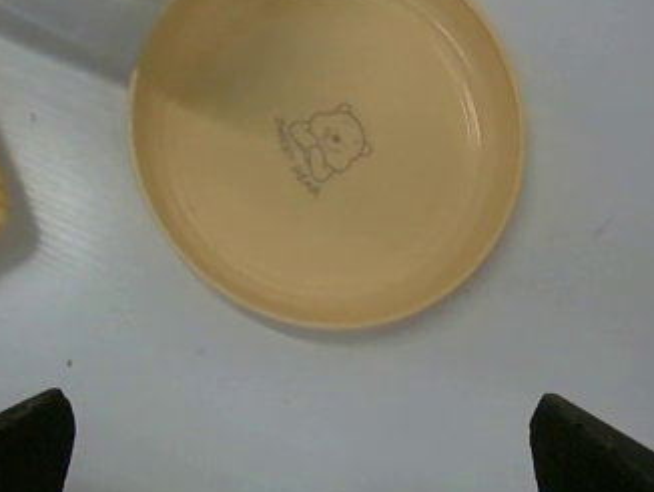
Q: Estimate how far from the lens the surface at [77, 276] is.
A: About 38.3 centimeters.
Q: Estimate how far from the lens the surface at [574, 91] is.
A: About 44.0 centimeters.
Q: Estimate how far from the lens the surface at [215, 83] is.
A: About 40.1 centimeters.
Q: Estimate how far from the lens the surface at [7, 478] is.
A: About 11.6 centimeters.
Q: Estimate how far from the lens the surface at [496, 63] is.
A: About 42.1 centimeters.
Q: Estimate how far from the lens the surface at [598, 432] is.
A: About 11.5 centimeters.
